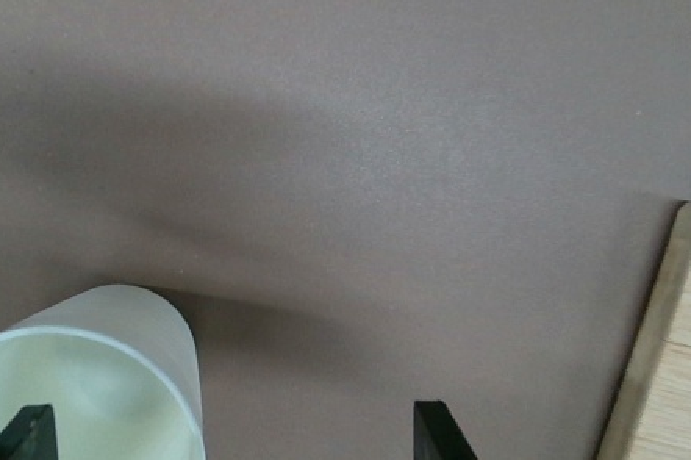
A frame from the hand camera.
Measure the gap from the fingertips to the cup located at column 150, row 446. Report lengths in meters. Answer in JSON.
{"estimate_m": 0.063}
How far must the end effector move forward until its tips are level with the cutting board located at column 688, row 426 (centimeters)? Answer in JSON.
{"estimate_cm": 5.0}
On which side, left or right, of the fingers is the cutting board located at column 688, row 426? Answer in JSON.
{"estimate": "right"}
